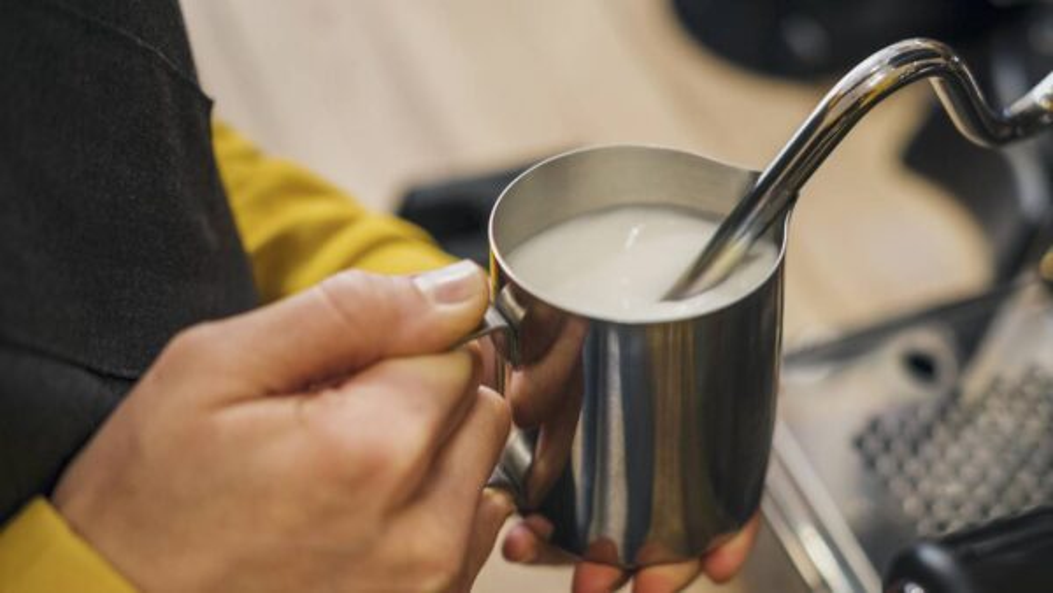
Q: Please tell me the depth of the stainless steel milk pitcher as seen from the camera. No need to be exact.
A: 41cm
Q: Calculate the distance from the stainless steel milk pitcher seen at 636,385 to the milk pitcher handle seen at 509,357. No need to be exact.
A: 4cm
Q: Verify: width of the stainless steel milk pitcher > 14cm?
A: no
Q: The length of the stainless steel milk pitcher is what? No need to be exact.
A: 10cm
